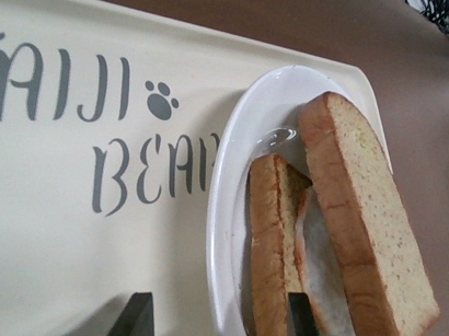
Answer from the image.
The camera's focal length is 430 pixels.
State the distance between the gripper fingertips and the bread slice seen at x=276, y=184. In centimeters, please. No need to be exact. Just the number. 8
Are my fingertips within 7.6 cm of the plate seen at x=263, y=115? no
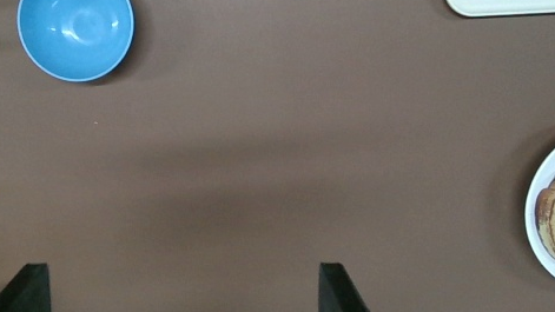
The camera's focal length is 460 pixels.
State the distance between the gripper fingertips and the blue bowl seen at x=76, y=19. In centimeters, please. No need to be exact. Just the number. 45
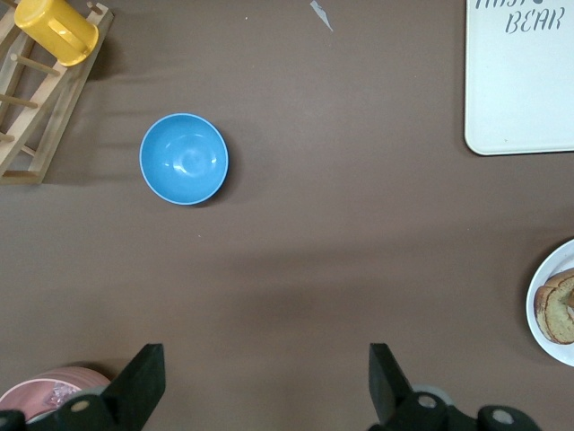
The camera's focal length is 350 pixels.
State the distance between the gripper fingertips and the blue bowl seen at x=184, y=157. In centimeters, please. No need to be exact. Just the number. 45
